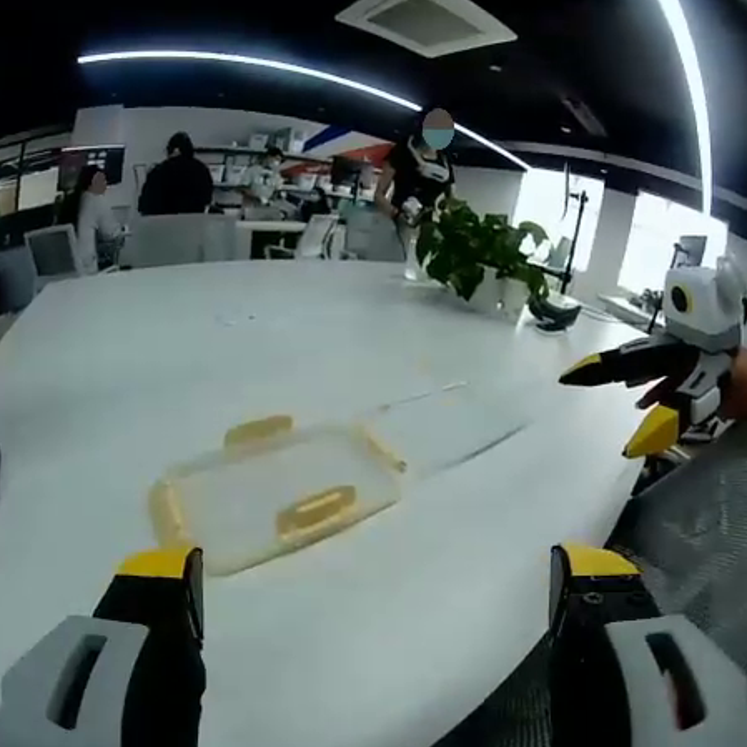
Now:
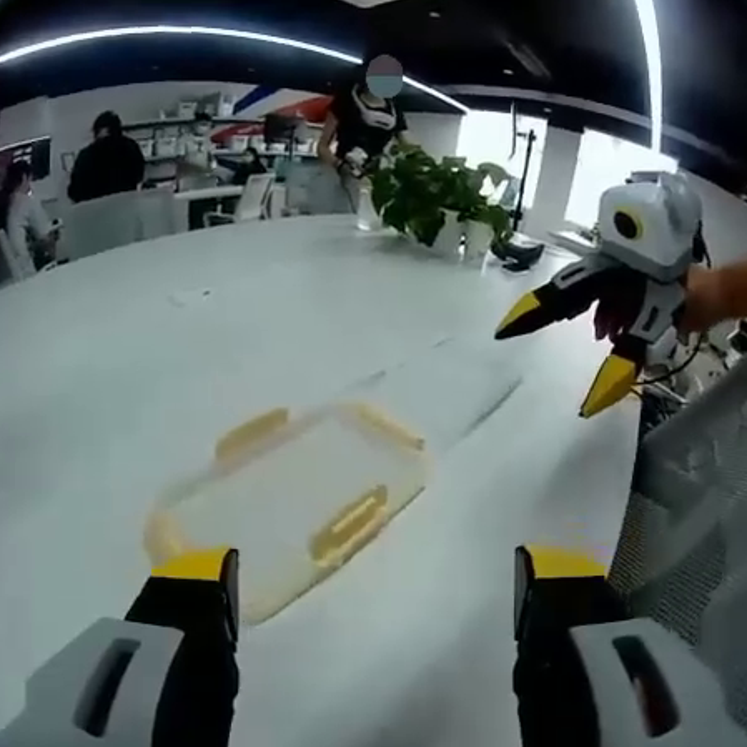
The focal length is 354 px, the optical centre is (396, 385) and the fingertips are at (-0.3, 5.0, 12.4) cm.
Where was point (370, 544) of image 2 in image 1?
[335, 536]
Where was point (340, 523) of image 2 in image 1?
[305, 506]
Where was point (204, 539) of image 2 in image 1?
[196, 508]
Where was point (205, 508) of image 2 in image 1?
[203, 486]
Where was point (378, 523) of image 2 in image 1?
[344, 520]
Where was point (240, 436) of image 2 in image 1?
[246, 431]
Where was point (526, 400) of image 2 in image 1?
[518, 446]
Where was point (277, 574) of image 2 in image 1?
[244, 549]
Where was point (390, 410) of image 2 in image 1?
[383, 435]
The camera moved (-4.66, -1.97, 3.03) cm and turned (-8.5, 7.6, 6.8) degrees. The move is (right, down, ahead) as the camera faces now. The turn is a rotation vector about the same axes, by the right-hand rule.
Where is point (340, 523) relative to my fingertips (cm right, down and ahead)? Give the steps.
In image 1: (305, 506)
Lens distortion: small
With the camera's turn undone = (305, 506) rotated by (8.5, -7.6, -6.8) degrees = (270, 466)
Parallax in x = 270 - 340 = -70 px
Pixels from centre = 270 - 396 = -126 px
Depth = (focal length * move right - pixels from centre * move ahead) / parallax = (354 * (-4.66) - (-126) * 3.03) / (-70) = (-1649.64 - (-381.78)) / (-70) = -1267.86 / (-70) = 18.1 cm
Right of the camera ~ -3.0 cm
Down from the camera ~ 7.5 cm
Offset = (right, down, depth) - fingertips = (-3.0, 7.5, 18.1) - (-0.3, 5.0, 12.4) = (-2.7, 2.5, 5.7) cm
Would closing now pinch that exact spot? no
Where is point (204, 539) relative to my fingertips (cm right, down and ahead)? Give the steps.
In image 1: (196, 508)
Lens distortion: noticeable, but triangulation still works here
With the camera's turn undone = (196, 508) rotated by (8.5, -7.6, -6.8) degrees = (154, 486)
Parallax in y = 486 - 539 = -53 px
Pixels from centre = 486 - 385 = 101 px
Depth = (focal length * move down - pixels from centre * move ahead) / parallax = (354 * (-1.97) - 101 * 3.03) / (-53) = (-697.38 - 306.03) / (-53) = -1003.41 / (-53) = 18.9 cm
Right of the camera ~ -12.4 cm
Down from the camera ~ 10.0 cm
Offset = (right, down, depth) - fingertips = (-12.4, 10.0, 18.9) - (-0.3, 5.0, 12.4) = (-12.1, 5.0, 6.5) cm
Would closing now pinch that exact spot? no
